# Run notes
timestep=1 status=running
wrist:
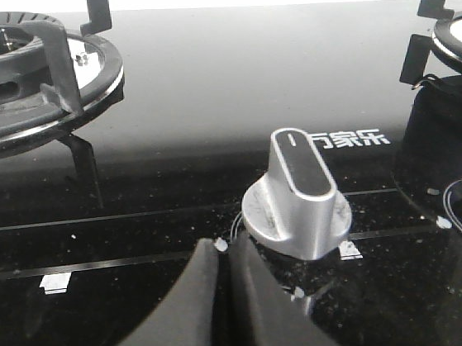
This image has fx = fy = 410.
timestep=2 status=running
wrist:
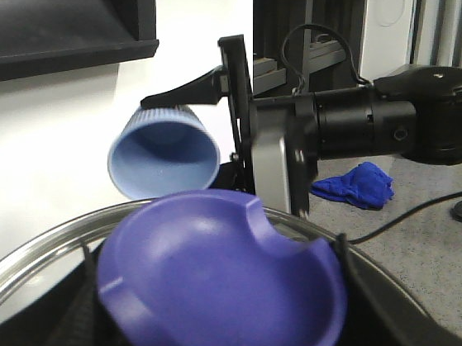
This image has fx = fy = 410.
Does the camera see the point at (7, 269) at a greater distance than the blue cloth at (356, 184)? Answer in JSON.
{"estimate": false}
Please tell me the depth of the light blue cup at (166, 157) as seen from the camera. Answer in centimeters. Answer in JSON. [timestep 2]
{"estimate_cm": 37.0}
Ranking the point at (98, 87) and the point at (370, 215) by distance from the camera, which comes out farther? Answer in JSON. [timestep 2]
{"estimate": "point at (370, 215)"}
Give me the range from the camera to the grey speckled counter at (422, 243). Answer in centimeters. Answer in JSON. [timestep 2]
{"estimate_cm": 68.3}
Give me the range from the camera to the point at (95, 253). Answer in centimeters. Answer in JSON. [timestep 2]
{"estimate_cm": 10.3}
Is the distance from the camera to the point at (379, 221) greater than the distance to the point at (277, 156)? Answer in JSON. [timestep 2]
{"estimate": true}
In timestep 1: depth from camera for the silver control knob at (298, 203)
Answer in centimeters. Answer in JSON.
{"estimate_cm": 13.5}
